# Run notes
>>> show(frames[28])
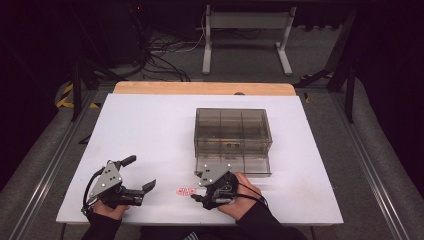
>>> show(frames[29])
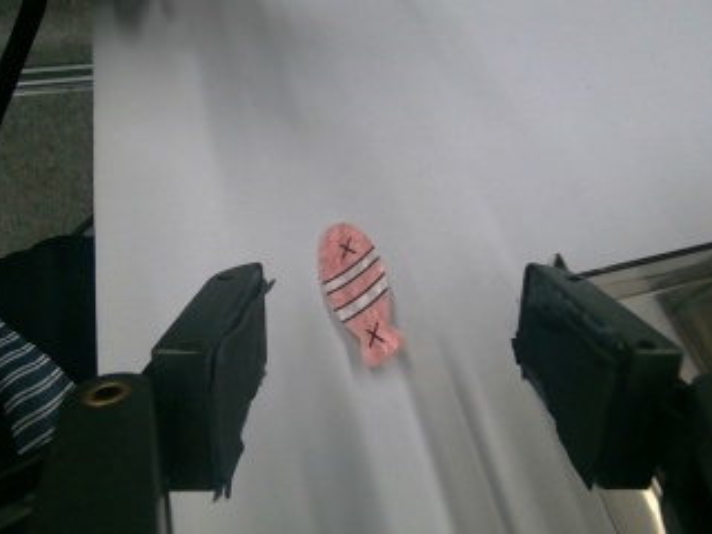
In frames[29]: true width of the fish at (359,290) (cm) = 2
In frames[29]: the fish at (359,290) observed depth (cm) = 17
